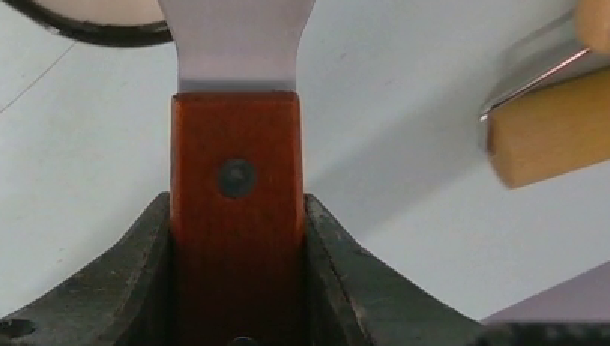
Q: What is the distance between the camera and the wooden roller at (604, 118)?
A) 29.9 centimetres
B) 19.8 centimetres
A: A
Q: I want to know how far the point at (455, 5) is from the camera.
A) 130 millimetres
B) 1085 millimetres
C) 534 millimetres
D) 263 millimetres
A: D
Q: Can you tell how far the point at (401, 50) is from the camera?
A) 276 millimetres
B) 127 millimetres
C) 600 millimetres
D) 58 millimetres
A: A
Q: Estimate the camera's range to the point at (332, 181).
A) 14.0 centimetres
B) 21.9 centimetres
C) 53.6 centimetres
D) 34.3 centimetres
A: D
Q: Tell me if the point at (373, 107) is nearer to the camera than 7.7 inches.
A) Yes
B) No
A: B
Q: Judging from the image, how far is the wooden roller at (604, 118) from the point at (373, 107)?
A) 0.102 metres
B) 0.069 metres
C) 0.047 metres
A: A
